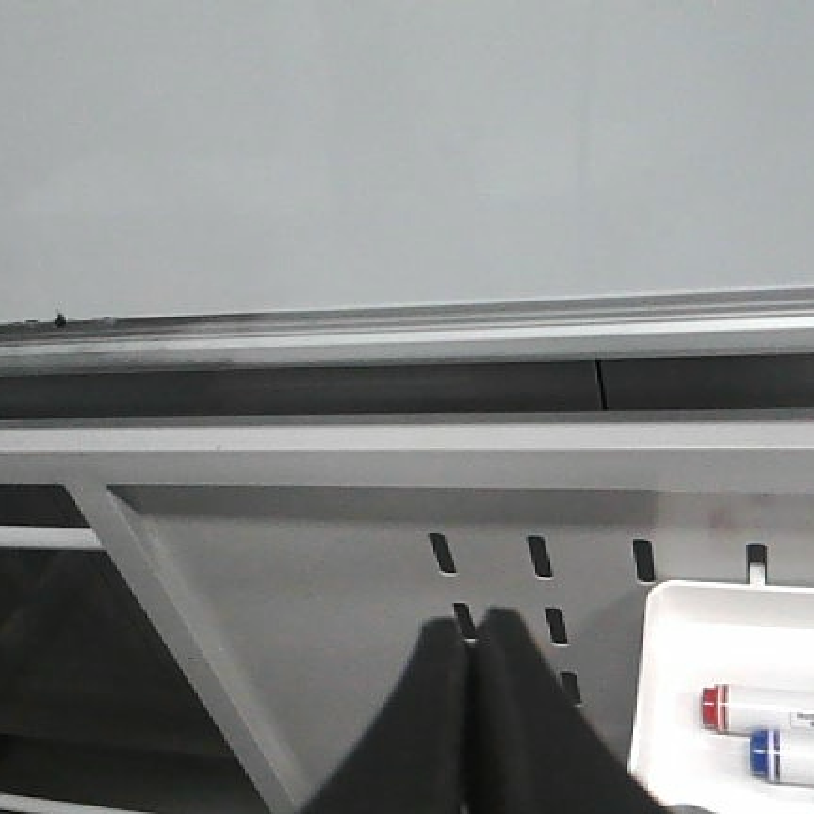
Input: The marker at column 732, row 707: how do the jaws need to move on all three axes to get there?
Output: 3.4 inches to the right; 5.1 inches down; 6.5 inches forward.
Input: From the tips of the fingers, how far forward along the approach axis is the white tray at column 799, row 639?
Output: Around 7.4 inches.
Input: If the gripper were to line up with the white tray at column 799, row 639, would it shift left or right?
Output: Right.
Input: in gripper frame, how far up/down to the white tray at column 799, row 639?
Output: 4.6 inches down.
